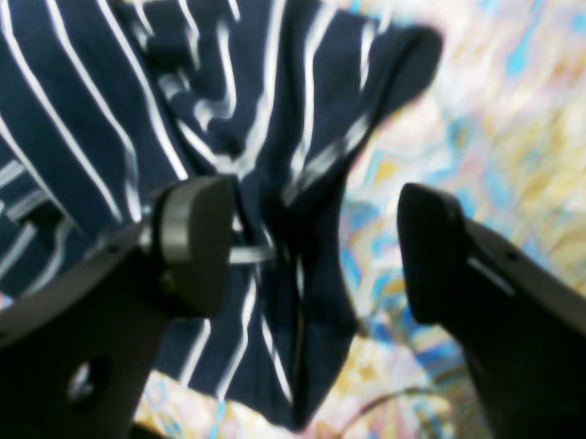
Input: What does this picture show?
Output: A crumpled dark cloth with thin white stripes lies on a colourful blue, yellow and white patterned surface, with two blurry dark gripper fingers in front.
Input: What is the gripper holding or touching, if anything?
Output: Nothing clearly gripped; it's over striped cloth
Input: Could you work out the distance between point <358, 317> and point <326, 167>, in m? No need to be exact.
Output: 0.08
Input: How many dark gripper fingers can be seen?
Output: There are two gripper fingers.
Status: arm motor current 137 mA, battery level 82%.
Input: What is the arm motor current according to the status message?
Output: 137 mA
